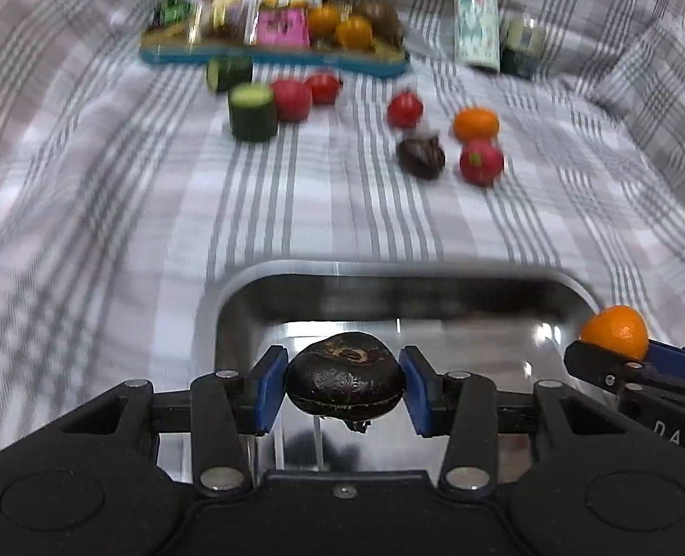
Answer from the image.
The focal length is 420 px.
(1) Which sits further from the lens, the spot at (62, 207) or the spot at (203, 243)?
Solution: the spot at (203, 243)
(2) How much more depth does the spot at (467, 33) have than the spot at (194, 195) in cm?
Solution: 21.5 cm
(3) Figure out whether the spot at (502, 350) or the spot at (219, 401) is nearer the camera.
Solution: the spot at (219, 401)
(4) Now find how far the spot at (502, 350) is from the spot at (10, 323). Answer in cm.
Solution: 26.4 cm
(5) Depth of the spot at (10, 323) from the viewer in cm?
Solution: 12.4 cm
